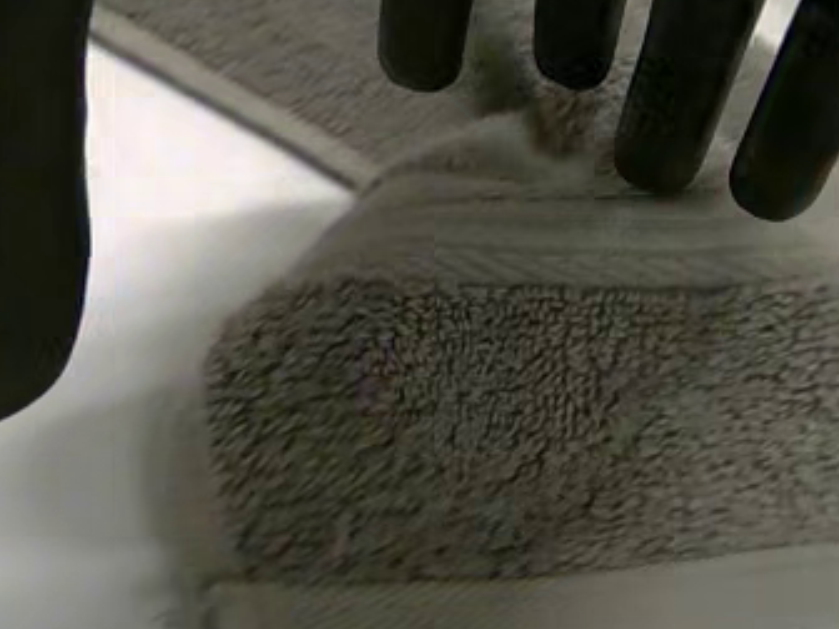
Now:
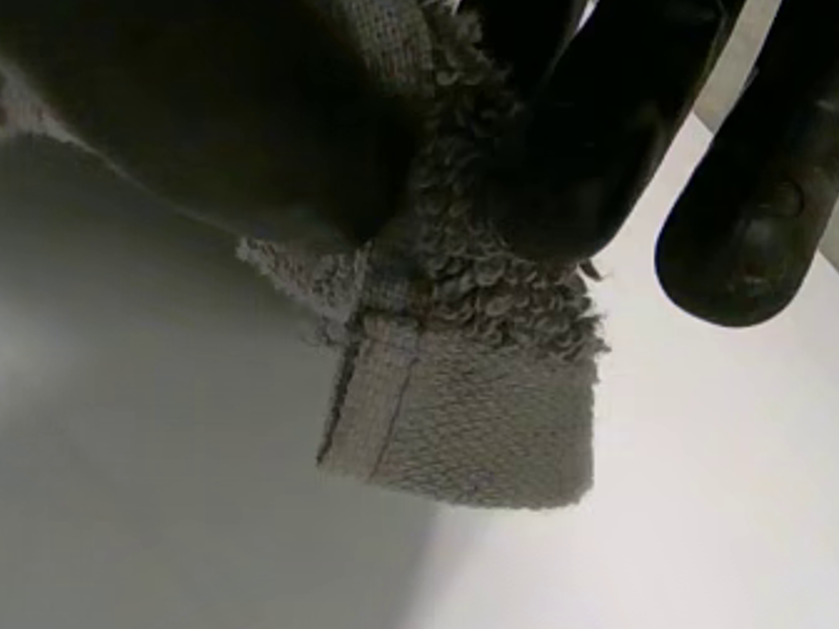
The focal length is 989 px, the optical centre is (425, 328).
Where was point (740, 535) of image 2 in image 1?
out of view
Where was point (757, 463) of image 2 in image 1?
out of view
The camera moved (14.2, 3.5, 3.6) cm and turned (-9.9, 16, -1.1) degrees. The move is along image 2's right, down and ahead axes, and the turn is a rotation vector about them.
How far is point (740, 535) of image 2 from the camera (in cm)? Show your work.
Match in image 1: out of view, so can't triangulate
Estimated depth: about 33.3 cm
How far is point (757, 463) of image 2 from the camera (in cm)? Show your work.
Match in image 1: out of view, so can't triangulate
Estimated depth: about 37.6 cm
